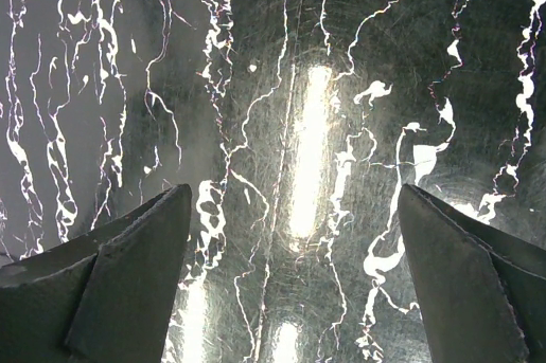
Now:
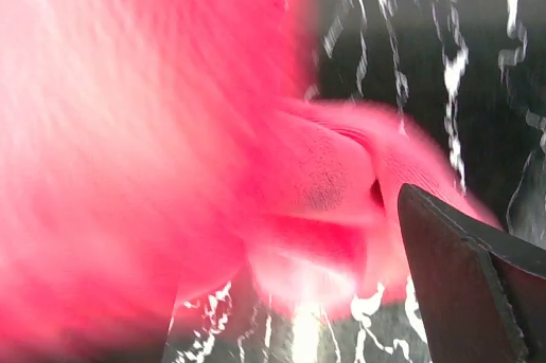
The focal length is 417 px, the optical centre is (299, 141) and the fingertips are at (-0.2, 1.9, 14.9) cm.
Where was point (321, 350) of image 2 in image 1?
[326, 301]
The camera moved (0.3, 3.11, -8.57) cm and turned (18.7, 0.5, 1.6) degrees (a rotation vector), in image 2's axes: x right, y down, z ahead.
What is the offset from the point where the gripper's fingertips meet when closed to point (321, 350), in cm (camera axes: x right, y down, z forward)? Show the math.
Match in image 1: (326, 301)
Lens distortion: small
With the camera's turn undone = (326, 301) rotated by (-18.7, -0.5, -1.6) degrees = (335, 486)
Shift in y = 486 - 350 = 136 px
Pixels from centre = 486 - 141 = 345 px
Depth = (focal length * move down - pixels from centre * move ahead) / shift = (417 * 3.11 - 345 * (-8.57)) / 136 = (1296.87 - (-2956.65)) / 136 = 4253.52 / 136 = 31.3 cm
Right of the camera: about 1.7 cm
Down from the camera: about 15.9 cm
From the fingertips = (right, down, depth) - fingertips = (1.7, 15.9, 31.3) - (-0.2, 1.9, 14.9) = (1.9, 14.0, 16.4) cm
If I closed now, would that point be between the fingertips? no
